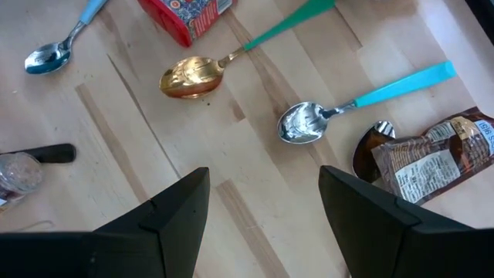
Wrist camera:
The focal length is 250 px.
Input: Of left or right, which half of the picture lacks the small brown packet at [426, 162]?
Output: left
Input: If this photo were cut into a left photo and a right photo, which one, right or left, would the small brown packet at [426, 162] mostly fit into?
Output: right
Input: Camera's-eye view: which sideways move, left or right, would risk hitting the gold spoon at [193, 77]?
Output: left
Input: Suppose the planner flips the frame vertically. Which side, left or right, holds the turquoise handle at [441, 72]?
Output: right
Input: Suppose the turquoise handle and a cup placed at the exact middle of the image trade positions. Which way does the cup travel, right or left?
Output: right
